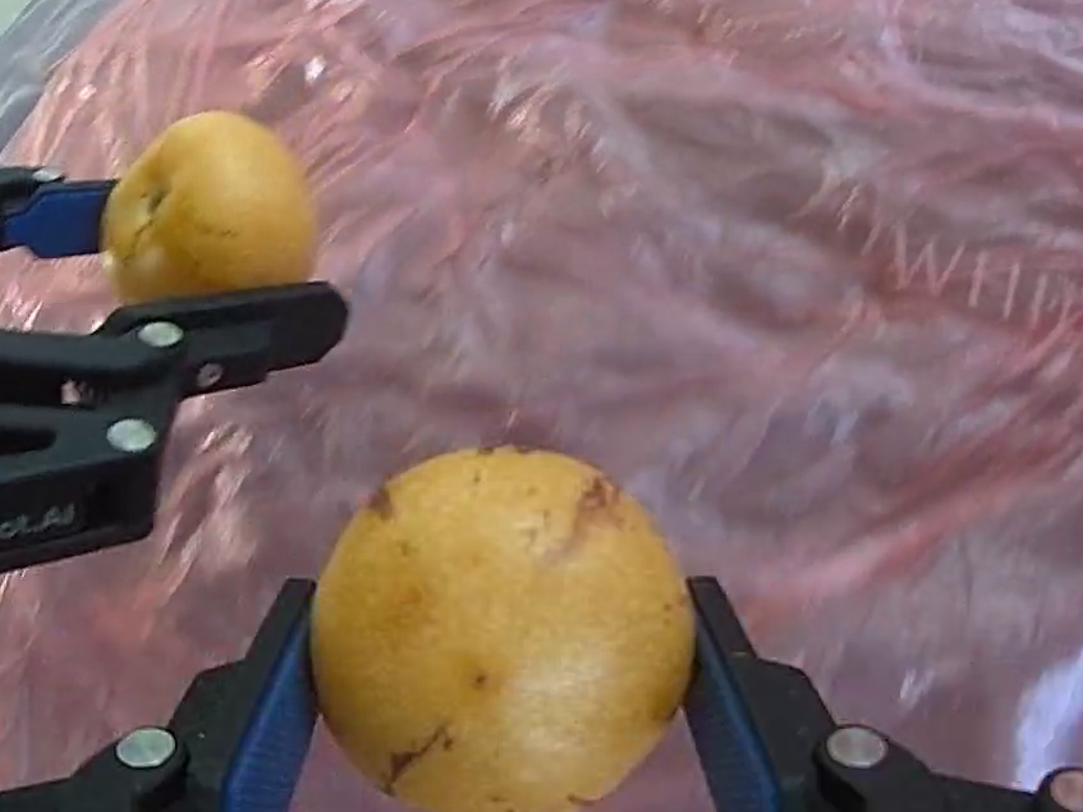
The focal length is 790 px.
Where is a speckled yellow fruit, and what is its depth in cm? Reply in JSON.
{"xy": [504, 614], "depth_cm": 8.9}
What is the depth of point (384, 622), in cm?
9.3
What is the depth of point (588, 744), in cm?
8.9
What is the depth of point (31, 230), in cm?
15.9
